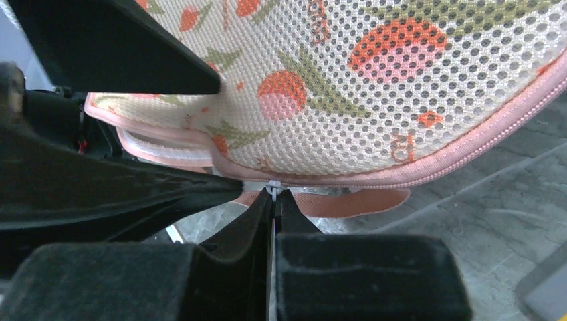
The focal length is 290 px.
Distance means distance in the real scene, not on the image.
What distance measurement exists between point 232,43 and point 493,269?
168mm

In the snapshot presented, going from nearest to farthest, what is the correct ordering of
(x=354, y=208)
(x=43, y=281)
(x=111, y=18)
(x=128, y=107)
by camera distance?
(x=43, y=281), (x=111, y=18), (x=354, y=208), (x=128, y=107)

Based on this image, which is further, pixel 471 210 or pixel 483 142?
pixel 471 210

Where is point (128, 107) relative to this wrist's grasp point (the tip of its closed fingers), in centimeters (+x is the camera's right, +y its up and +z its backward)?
(-10.0, 5.3, -4.2)

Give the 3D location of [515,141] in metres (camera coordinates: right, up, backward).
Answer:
(0.100, 0.008, -0.127)

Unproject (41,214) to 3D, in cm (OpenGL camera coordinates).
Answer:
(-5.5, -1.2, -6.4)

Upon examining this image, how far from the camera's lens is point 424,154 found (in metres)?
0.09

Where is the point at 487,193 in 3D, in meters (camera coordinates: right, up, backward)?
(0.091, -0.016, -0.131)

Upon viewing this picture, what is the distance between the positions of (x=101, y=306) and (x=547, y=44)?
0.11 meters

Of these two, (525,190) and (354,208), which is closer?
(525,190)

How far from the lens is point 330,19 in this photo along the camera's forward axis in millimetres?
121

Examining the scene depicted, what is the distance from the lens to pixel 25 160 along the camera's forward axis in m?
0.06

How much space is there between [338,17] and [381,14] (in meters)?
0.02

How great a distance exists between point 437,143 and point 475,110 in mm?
14

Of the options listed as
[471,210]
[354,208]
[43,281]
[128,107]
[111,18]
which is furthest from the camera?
[128,107]

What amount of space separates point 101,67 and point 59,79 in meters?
0.02

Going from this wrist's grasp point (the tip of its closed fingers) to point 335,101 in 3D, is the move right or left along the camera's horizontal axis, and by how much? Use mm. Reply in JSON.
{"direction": "right", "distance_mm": 24}

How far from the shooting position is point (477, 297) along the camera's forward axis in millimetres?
129

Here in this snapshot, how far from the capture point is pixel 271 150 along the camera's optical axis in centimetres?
12.7

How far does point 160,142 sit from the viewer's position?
0.18m

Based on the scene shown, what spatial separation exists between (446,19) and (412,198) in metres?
0.09

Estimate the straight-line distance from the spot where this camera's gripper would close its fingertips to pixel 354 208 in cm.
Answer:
4.4

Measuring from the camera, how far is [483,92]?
8.6 centimetres

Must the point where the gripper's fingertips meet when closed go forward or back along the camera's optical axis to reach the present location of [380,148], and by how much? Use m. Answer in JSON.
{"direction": "back", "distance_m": 0.049}

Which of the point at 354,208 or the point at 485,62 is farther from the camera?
the point at 354,208

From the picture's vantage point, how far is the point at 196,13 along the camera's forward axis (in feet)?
0.59

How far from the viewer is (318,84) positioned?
120mm
